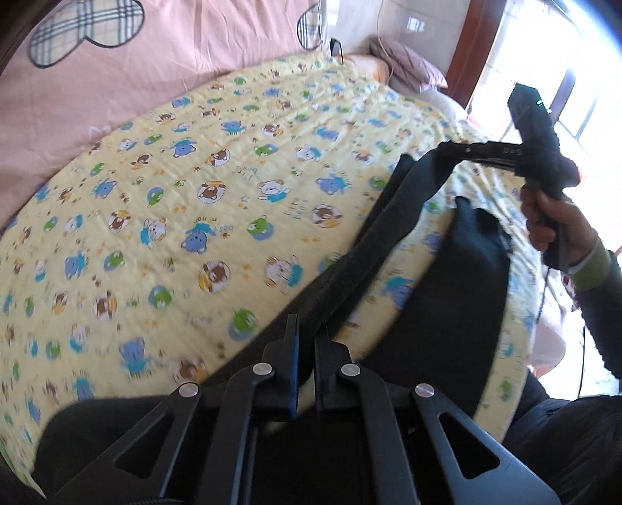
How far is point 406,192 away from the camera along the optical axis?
0.637 feet

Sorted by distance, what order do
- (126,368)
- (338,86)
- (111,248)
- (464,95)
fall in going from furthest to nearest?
(464,95) → (338,86) → (111,248) → (126,368)

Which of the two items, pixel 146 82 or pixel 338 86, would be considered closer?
pixel 146 82

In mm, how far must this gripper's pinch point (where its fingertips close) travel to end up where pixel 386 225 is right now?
98

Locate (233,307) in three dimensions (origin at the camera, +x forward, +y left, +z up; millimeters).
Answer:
(200, 64, -41)

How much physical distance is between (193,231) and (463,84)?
2.009 metres

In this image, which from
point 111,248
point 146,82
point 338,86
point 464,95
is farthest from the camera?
point 464,95

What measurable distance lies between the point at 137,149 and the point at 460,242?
44.2 cm

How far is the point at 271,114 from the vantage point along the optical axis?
33.1 centimetres

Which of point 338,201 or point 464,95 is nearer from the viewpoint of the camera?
point 338,201

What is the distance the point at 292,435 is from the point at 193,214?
231 mm

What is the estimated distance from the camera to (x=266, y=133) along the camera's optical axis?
304 mm

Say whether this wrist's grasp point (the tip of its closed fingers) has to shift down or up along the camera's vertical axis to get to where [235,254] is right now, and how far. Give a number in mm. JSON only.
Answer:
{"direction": "up", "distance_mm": 40}

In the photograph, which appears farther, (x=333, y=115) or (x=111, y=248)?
(x=333, y=115)

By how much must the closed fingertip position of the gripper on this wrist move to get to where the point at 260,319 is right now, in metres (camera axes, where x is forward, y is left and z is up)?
(0.066, 0.038, -0.015)

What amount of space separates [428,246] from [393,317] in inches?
3.84

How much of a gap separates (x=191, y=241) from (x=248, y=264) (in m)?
0.067

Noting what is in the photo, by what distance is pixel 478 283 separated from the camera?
211mm

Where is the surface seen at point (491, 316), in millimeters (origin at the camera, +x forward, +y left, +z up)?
(194, -198, -60)

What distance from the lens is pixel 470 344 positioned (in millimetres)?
180

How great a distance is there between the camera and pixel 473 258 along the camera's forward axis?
8.74 inches

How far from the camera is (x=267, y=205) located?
24.9 centimetres

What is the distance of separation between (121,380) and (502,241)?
46.4 centimetres

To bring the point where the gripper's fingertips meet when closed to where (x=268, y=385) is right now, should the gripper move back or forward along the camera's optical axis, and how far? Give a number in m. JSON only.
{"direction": "back", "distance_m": 0.059}

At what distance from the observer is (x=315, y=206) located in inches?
10.02

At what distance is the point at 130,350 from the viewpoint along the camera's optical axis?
0.545 ft

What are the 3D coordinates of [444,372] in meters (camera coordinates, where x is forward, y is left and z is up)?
(0.168, -0.121, -0.099)
